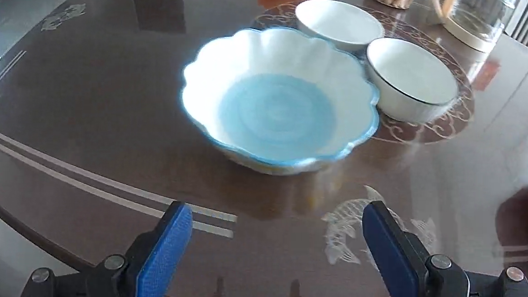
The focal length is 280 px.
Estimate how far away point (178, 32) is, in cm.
37.4
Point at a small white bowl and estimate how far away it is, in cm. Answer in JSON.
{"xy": [417, 87], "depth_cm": 30.2}
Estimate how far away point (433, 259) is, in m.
0.070
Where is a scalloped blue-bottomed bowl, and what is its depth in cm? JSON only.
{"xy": [285, 103], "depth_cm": 28.7}
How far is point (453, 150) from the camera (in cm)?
28.4
